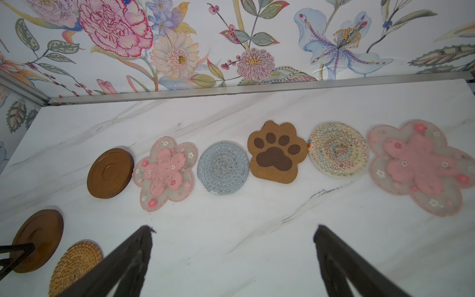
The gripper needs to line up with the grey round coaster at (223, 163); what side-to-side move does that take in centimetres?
In the left-right direction, the grey round coaster at (223, 163) is displaced from the claw by 1.3 centimeters left.
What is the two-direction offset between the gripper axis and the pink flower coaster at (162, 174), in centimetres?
In the gripper frame, pointing the fingers straight at the pink flower coaster at (162, 174) calls for a shift of 14.8 centimeters left and 13.9 centimeters down.
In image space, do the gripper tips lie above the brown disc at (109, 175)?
No.
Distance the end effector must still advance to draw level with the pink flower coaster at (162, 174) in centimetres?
The forward offset of the pink flower coaster at (162, 174) from the gripper's fingertips along the gripper's pointing direction is 23.2 centimeters.
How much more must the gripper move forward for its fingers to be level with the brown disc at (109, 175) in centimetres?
The along-axis distance from the fingertips to the brown disc at (109, 175) works out to 24.7 centimeters.
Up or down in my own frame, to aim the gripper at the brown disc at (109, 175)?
In gripper coordinates, pointing straight at the brown disc at (109, 175) requires the gripper to move down.
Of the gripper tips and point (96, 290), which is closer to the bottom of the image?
Point (96, 290) is nearer the bottom of the image than the gripper tips.
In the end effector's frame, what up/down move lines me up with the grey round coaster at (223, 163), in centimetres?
The TCP, moving up or down in the end effector's frame to center on the grey round coaster at (223, 163), needs to go 10.7 centimeters down.
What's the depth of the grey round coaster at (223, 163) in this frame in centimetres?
Seen from the camera, the grey round coaster at (223, 163) lies at a depth of 34.4 centimeters.
